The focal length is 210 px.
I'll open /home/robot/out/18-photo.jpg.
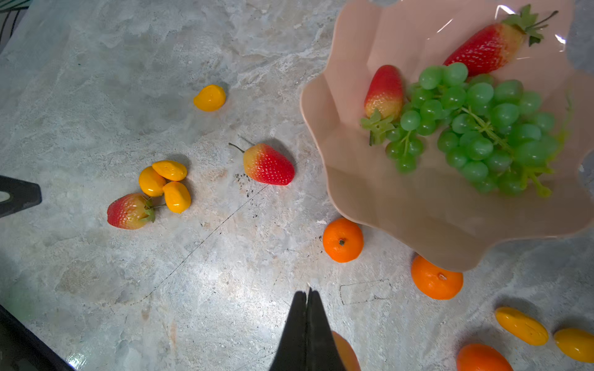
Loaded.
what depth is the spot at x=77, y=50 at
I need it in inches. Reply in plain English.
I'd say 12.6 inches.
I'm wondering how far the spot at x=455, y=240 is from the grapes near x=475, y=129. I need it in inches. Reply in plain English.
It comes to 4.0 inches.
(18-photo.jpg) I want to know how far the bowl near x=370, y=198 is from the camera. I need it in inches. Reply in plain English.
Maybe 7.8 inches.
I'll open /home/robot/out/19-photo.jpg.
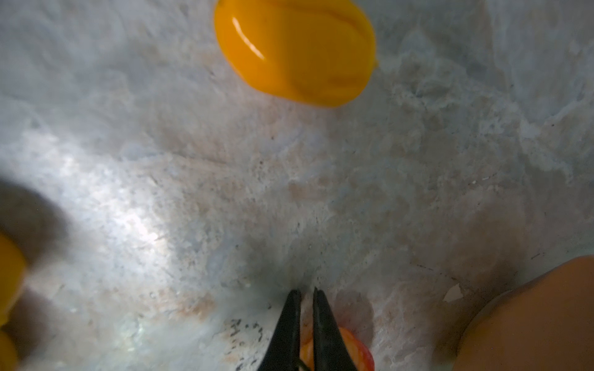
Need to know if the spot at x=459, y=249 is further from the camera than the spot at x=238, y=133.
yes
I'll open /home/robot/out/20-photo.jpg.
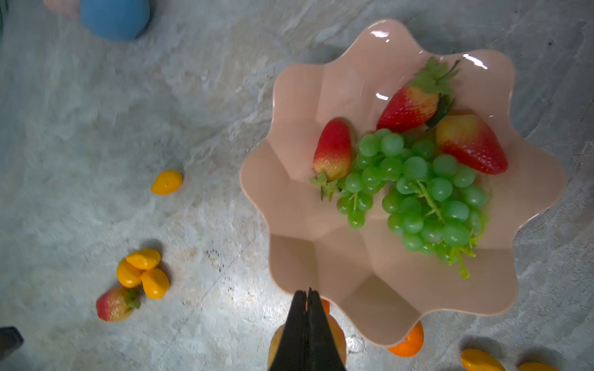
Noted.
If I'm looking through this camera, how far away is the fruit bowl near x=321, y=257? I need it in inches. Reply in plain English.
Depth: 8.5 inches.
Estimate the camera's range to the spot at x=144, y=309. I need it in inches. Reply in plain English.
Its depth is about 11.1 inches.
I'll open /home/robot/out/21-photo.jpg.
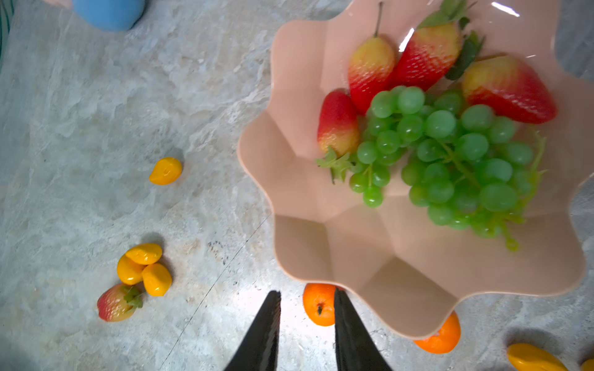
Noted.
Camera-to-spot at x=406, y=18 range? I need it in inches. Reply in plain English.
6.8 inches from the camera.
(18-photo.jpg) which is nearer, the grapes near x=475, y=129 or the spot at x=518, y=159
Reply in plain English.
I'd say the spot at x=518, y=159.
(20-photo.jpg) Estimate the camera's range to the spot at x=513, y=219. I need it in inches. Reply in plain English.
6.8 inches, roughly.
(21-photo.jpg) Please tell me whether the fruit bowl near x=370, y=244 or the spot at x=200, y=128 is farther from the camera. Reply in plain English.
The spot at x=200, y=128 sits farther back.
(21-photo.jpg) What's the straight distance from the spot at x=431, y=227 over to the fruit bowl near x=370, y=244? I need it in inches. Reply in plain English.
Approximately 2.1 inches.
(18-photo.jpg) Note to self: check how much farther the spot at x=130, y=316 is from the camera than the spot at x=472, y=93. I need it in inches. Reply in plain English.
About 2.9 inches.
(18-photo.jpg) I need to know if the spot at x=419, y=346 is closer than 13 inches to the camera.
yes
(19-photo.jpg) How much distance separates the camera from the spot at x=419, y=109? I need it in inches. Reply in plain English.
The depth is 3.4 inches.
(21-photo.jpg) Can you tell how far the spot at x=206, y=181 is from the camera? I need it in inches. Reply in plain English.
10.1 inches.
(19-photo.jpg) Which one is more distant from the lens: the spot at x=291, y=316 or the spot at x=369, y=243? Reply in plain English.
The spot at x=369, y=243.
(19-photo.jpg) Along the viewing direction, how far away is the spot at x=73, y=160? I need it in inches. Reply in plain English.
It's about 2.2 inches away.
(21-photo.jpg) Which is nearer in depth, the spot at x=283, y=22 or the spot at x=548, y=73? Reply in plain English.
The spot at x=548, y=73.
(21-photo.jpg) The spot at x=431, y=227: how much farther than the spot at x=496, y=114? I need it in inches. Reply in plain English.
That's about 1.5 inches.
